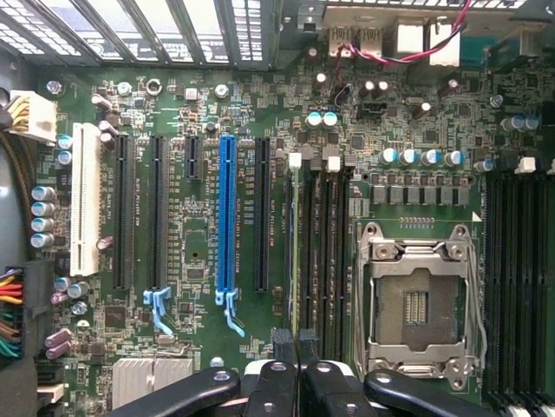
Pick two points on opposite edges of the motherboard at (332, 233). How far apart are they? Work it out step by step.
Physical span ≈ 30.6 cm
Opposite edges: (34, 243), (544, 226)
Apparent span = sqrt((544 - 34)^2 + (243 - 226)^2) = 510 px
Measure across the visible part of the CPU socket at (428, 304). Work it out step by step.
Physical span ≈ 6.1 cm
Opposite edges: (369, 307), (470, 303)
Apparent span = sqrt((470 - 369)^2 + (307 - 303)^2) = 101 px
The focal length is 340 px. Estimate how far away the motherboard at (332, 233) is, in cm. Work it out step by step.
Distance = focal length * physical span / apparent span = 340 * 30.6 / 510 = 20.4 cm
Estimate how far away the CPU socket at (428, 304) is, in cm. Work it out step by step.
Distance = focal length * physical span / apparent span = 340 * 6.1 / 101 = 20.5 cm
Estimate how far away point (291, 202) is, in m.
0.20
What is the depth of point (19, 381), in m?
0.17
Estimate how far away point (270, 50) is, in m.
0.18
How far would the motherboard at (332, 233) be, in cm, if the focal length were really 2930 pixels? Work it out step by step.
Distance = focal length * physical span / apparent span = 2930 * 30.6 / 510 = 175.8 cm
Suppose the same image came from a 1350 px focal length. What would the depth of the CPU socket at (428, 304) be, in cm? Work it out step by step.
Distance = focal length * physical span / apparent span = 1350 * 6.1 / 101 = 81.5 cm
